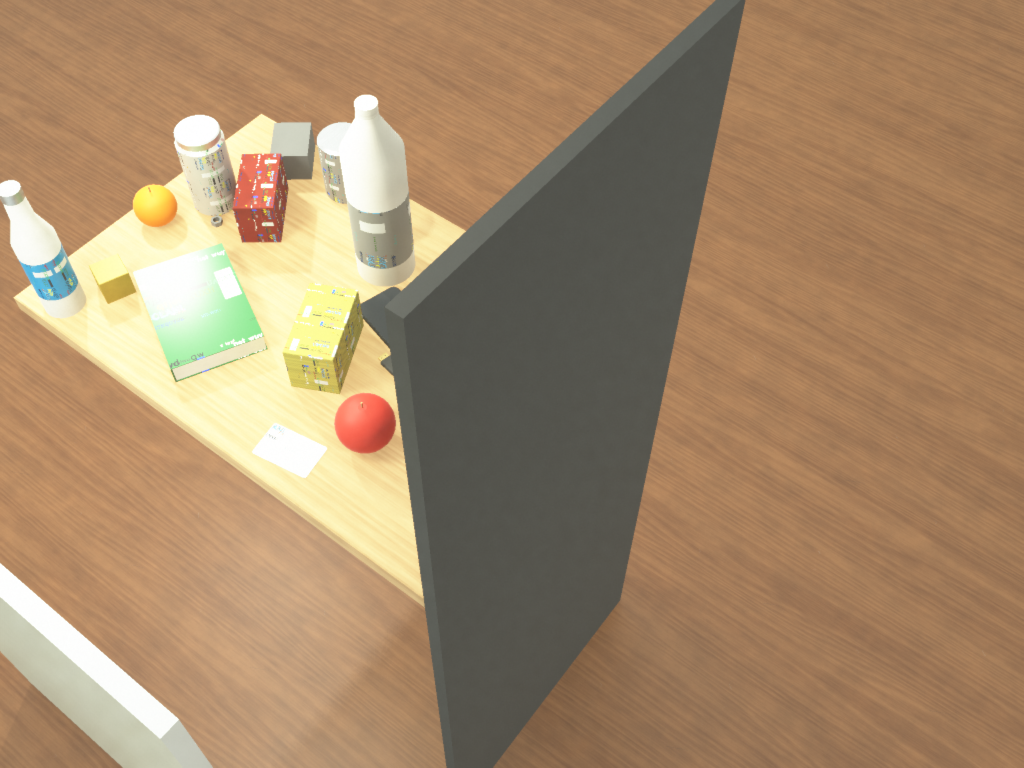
Measured in 3D, the distance from the book @ column 199, row 312 to point column 203, row 106 is 183 centimetres.
Measured in 3D, the distance from the jar @ column 206, row 164 to the block @ column 112, row 278 is 22 centimetres.
Relative to the camera, the block @ column 112, row 278 sits at a depth of 159 centimetres.
The real-world distance between point column 154, row 578 and the box @ column 261, row 198 is approximately 104 centimetres.
Comparing point column 756, row 113 and point column 638, row 294, the more distant object is point column 756, row 113.
